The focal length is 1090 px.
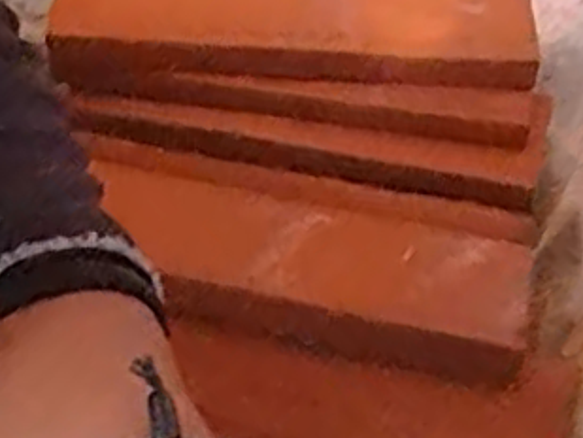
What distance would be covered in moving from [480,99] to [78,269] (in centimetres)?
32.3

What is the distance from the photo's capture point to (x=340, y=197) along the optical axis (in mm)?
476

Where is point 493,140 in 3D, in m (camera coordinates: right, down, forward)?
(0.096, -0.037, 0.517)

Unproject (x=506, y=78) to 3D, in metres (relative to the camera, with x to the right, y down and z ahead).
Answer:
(0.101, -0.066, 0.508)

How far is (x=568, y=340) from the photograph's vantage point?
1.636ft

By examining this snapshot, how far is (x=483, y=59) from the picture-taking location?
1.685 feet

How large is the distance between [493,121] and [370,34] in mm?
73

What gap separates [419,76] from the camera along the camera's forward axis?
0.521 meters

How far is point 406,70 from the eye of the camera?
52.3 centimetres

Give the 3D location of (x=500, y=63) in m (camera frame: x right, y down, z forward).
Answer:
(0.099, -0.073, 0.510)

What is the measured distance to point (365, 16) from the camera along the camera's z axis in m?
0.531

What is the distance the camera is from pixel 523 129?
51.3 centimetres

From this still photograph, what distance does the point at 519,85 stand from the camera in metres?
0.508

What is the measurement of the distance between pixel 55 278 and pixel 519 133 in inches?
13.19

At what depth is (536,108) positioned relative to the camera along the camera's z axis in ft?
1.708
